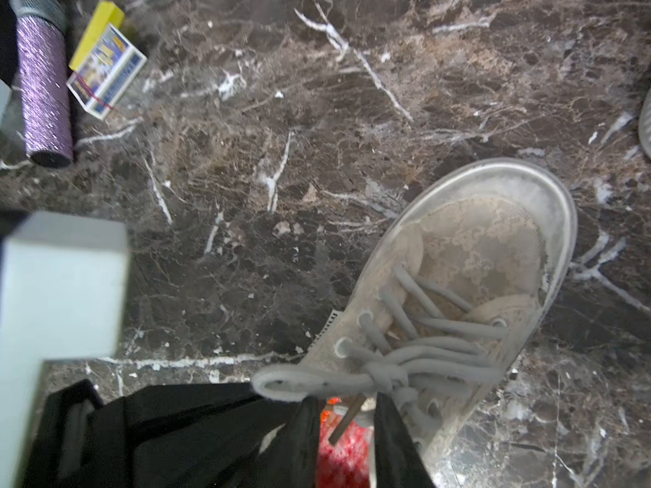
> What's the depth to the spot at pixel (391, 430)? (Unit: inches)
I'd say 2.9 inches.
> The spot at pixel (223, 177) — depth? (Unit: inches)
Somewhere near 10.5 inches.
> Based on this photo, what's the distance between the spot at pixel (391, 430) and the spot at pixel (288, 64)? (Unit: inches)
Straight line: 11.3 inches.
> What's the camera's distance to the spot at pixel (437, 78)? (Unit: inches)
Its depth is about 8.4 inches.
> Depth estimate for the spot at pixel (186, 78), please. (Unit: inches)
About 12.3 inches.
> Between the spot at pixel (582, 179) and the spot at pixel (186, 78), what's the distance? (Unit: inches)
Just about 14.6 inches.
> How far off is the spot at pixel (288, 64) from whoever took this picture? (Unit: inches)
Roughly 10.5 inches from the viewpoint.
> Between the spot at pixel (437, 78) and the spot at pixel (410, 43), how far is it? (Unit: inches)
About 1.6 inches, straight-line.
